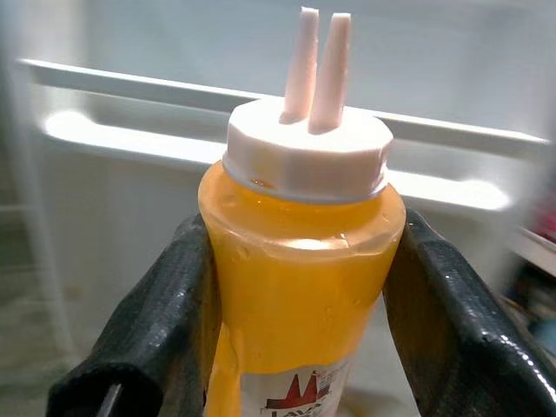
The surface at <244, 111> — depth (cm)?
about 7.2 centimeters
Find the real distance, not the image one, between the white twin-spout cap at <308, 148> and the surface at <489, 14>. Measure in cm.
about 23.9 centimeters
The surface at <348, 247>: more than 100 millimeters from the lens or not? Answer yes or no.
no
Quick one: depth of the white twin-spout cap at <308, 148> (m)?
about 0.060 meters
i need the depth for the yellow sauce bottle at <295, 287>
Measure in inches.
about 2.6 inches
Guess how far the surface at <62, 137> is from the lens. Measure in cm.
about 24.5 centimeters
